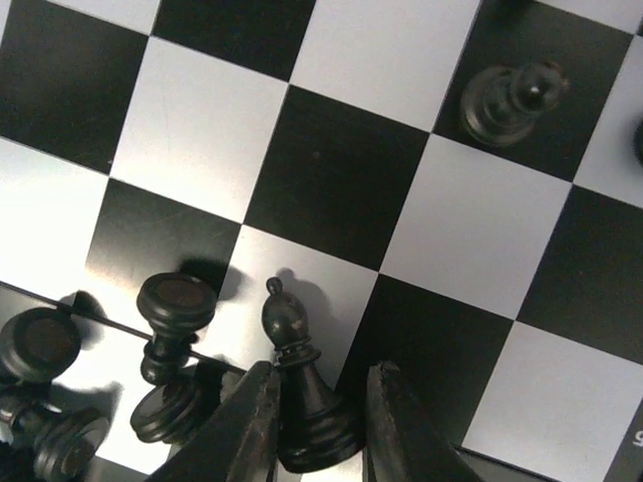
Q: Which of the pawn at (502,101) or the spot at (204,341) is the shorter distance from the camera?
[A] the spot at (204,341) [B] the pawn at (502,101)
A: [B] the pawn at (502,101)
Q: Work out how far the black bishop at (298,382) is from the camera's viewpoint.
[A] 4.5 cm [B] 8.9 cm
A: [B] 8.9 cm
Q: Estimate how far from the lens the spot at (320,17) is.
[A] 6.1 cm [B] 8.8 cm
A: [B] 8.8 cm
